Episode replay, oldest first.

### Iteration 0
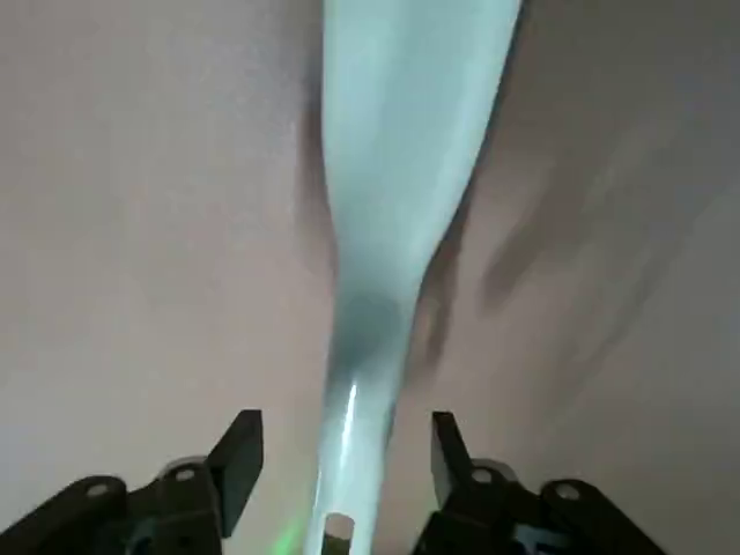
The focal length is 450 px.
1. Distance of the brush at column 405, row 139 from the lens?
0.134 metres.
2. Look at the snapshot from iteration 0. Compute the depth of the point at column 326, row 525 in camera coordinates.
0.165 metres.

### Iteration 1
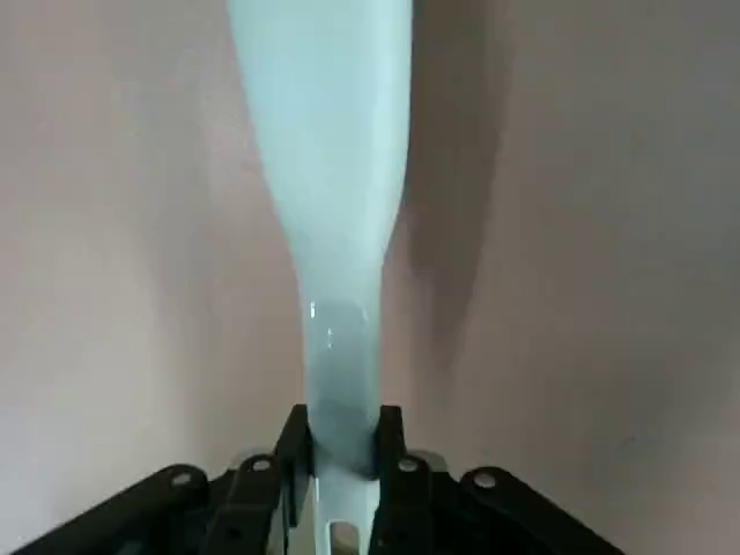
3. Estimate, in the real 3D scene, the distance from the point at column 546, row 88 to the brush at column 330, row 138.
0.122 metres.
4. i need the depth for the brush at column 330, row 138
0.100 metres.
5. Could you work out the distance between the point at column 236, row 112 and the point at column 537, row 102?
0.129 metres.

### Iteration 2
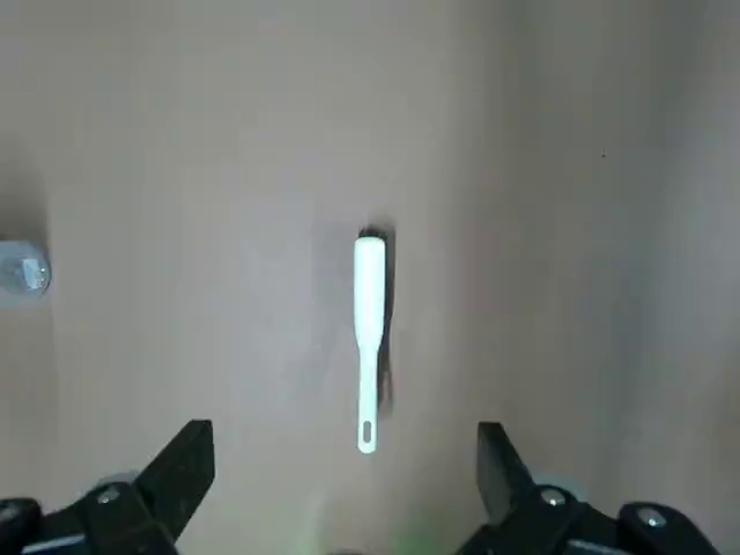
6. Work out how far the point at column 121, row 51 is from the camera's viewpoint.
0.580 metres.
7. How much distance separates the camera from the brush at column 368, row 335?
0.579 metres.

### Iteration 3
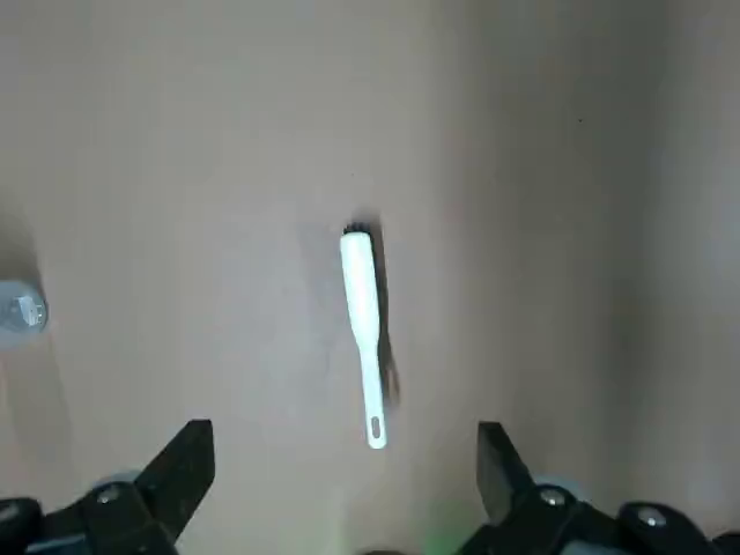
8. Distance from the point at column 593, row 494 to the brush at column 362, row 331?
0.440 metres.
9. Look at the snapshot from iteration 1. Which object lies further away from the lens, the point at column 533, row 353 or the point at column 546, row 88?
The point at column 533, row 353.
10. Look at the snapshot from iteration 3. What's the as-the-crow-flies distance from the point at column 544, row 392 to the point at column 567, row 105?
0.390 metres.
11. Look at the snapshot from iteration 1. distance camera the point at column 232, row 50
0.187 metres.
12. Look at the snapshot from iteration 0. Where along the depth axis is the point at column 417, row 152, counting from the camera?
0.135 metres.
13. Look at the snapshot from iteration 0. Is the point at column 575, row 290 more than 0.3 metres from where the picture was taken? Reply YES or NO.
NO.
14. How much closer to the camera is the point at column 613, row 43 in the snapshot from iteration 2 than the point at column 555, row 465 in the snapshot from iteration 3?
0.104 metres.
